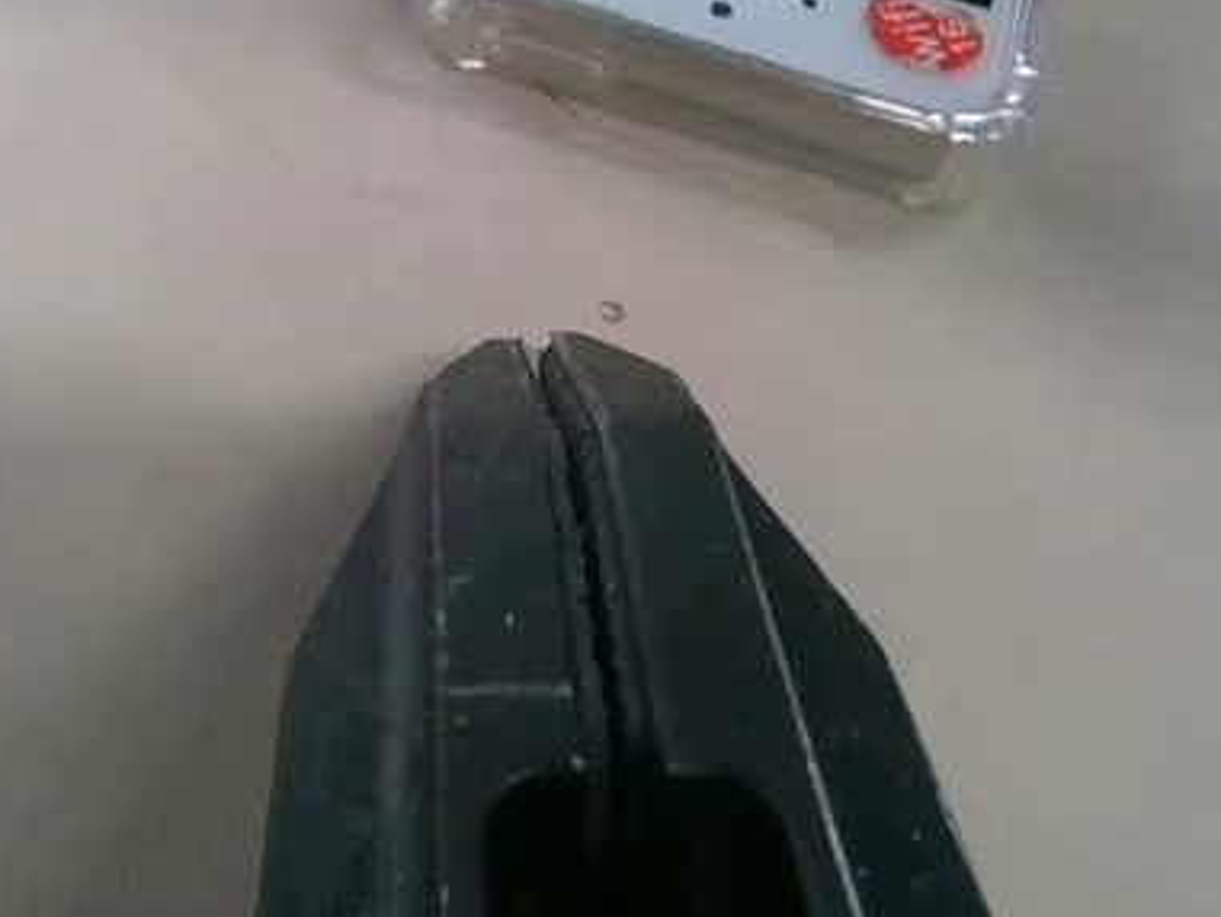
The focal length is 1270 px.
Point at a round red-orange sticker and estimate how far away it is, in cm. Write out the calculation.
Location: (940, 40)
Opposite edges: (865, 11), (979, 55)
Apparent size = √((979 - 865)² + (55 - 11)²) = 122 px
Actual size ≈ 1.1 cm
Depth = focal length × actual size / apparent size = 1270 × 1.1 / 122 = 11.5 cm
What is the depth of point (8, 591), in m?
0.096
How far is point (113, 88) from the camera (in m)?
0.122
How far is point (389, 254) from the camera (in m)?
0.118
